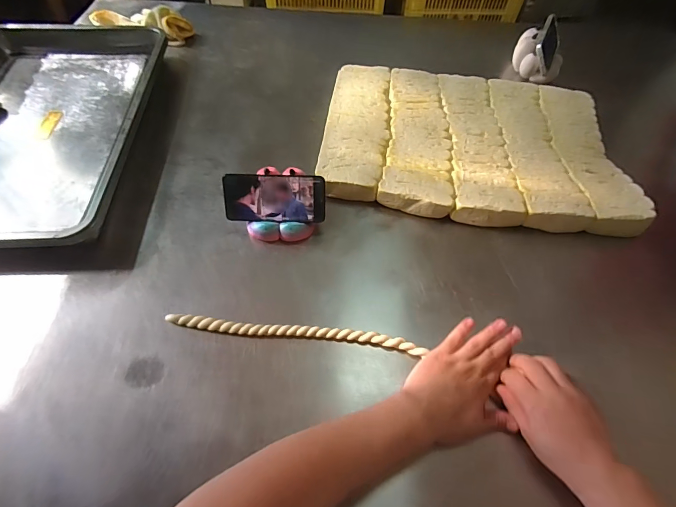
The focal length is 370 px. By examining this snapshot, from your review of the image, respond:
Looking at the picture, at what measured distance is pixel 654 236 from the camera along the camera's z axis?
95.8 cm

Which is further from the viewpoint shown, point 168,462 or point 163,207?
point 163,207

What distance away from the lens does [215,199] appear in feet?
2.203

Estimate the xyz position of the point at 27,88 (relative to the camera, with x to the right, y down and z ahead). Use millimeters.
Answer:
(-703, -374, 831)

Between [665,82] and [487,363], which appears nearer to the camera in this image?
[487,363]

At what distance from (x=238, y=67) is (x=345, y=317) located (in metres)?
0.686

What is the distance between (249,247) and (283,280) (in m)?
0.090

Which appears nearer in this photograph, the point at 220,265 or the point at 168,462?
the point at 168,462

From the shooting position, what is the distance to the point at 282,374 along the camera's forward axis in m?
0.494

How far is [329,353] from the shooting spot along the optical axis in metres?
0.509

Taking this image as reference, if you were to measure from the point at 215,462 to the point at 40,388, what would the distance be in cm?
25.8

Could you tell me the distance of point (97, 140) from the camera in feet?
2.418

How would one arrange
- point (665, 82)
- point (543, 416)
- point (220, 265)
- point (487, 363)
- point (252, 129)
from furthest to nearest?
1. point (665, 82)
2. point (252, 129)
3. point (220, 265)
4. point (487, 363)
5. point (543, 416)

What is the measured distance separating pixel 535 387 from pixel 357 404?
0.215m

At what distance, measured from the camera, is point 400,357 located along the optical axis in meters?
0.508

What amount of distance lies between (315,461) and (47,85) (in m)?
0.995

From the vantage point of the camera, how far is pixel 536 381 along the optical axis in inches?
17.35

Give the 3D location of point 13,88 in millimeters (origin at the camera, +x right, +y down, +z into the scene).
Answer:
(-730, -371, 826)

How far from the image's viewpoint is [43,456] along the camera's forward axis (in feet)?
1.445

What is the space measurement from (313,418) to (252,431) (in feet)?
0.252

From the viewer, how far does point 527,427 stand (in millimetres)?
430

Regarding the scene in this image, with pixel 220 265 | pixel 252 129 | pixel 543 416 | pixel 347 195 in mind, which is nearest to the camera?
pixel 543 416

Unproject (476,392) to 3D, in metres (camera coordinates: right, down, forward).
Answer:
(0.168, 0.169, 0.446)
